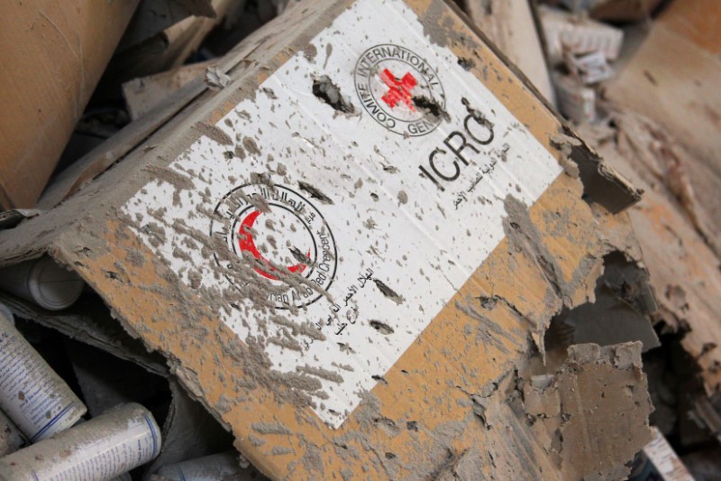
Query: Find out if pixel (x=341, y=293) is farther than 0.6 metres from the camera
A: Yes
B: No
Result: A: Yes
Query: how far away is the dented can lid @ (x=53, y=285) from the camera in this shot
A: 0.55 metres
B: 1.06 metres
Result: B: 1.06 metres
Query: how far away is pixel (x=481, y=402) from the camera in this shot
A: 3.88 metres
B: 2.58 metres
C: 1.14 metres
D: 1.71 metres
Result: C: 1.14 metres
